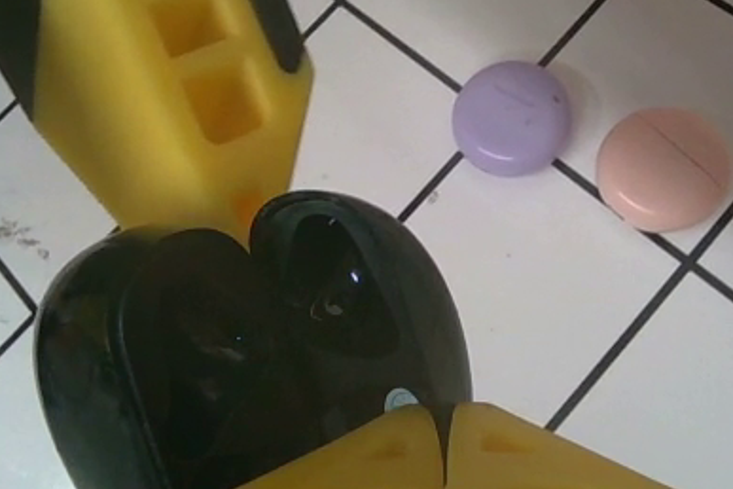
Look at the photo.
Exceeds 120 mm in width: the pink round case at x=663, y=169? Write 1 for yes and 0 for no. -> 0
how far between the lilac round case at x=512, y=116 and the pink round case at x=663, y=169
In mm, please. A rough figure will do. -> 62 mm
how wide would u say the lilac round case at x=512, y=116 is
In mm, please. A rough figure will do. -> 49 mm
